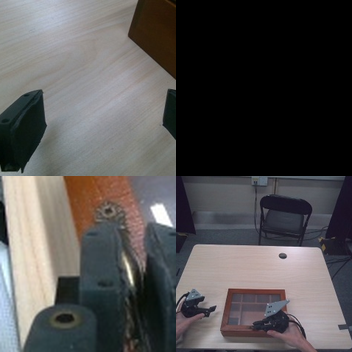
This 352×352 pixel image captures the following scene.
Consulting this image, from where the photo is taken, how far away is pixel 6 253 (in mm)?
340

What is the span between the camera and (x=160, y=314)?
86 mm

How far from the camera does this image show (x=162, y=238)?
0.336ft

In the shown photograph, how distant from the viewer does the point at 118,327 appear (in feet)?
0.27

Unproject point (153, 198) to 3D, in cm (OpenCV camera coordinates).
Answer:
(3.1, -3.1, 18.2)

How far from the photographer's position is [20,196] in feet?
0.81

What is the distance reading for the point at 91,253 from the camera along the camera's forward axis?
0.09m

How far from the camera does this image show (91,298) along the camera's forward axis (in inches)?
3.18

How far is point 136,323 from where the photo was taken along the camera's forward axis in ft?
0.32

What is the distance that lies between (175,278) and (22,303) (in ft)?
0.45

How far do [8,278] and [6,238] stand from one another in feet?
0.37

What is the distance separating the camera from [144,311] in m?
0.10

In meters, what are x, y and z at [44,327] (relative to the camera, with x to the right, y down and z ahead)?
(-0.008, 0.011, 0.070)

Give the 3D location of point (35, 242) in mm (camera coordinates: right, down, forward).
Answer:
(-30, -13, 227)
